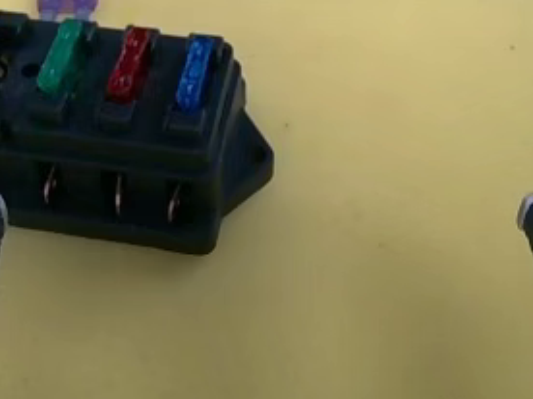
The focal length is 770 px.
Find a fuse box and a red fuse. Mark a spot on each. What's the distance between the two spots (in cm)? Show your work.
Fuse box: pixel (109, 133), depth ≈ 16.3 cm
Red fuse: pixel (126, 83), depth ≈ 16.3 cm
Difference across the image ≈ 1.1 cm
Depth difference = 16.3 - 16.3 = 0.0 cm
Total distance = √(difference across the image² + depth difference²) = √(1.1² + 0.0²) = 1.1 cm
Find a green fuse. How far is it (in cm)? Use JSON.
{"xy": [66, 54], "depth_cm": 16.8}
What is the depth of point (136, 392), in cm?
15.1
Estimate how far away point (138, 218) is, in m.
0.172
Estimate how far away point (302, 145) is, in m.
0.193
